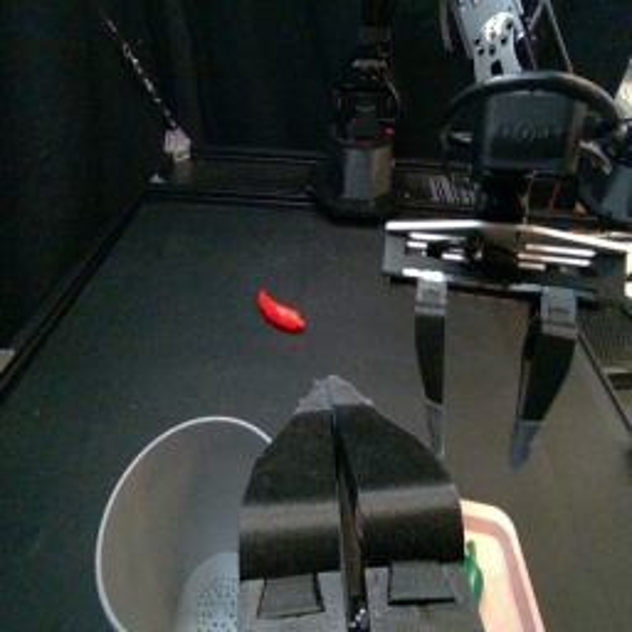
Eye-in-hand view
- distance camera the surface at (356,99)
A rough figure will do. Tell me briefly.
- Somewhere near 736 mm.
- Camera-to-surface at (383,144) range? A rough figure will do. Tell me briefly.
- It's about 759 mm away.
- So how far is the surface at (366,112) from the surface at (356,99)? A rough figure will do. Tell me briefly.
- Somewhere around 27 mm.
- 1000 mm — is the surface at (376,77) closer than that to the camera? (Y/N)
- Y
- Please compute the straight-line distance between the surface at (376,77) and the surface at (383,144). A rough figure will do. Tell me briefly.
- 93 mm or so.
